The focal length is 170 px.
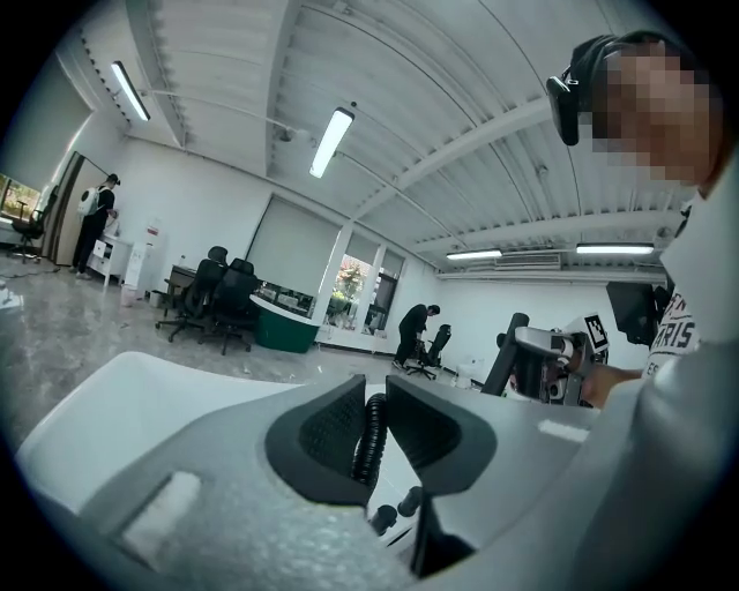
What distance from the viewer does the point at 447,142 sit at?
1.404 metres

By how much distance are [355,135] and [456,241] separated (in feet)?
8.309

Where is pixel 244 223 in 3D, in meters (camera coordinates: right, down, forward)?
(-2.256, -1.215, 2.604)

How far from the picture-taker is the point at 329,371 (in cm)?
237.8

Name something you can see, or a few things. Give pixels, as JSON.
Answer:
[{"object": "ribbed hose", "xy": [371, 439]}]

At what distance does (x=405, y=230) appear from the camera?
12.117 ft

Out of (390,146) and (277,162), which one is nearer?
(390,146)

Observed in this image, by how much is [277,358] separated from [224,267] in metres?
1.393

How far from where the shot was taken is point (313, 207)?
3.243 meters

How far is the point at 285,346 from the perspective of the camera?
253.7 cm

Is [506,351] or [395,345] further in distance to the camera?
[395,345]

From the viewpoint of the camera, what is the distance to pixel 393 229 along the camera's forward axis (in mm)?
3834

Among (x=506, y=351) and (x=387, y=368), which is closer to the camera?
(x=506, y=351)

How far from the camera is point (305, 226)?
3.309 metres

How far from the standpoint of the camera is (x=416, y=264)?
181.06 inches

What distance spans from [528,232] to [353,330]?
3770 millimetres

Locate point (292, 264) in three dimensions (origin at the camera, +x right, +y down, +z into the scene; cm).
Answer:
(-153.6, -51.9, 326.1)

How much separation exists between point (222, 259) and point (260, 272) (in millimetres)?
1331
